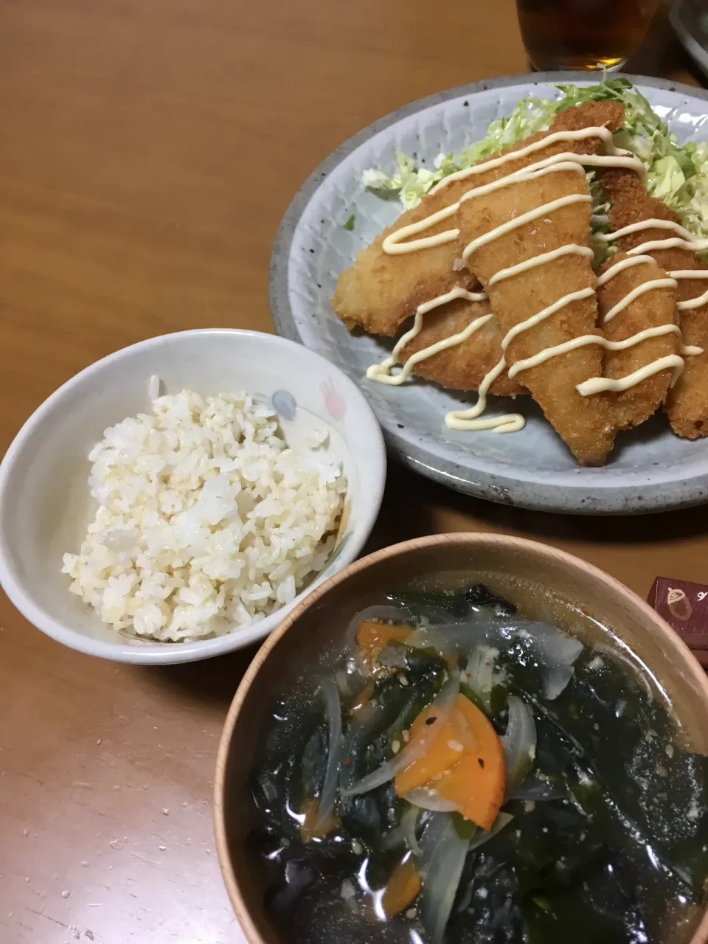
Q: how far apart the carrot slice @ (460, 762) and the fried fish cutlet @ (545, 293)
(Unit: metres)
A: about 0.199 meters
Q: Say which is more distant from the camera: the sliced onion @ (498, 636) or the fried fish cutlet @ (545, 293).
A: the fried fish cutlet
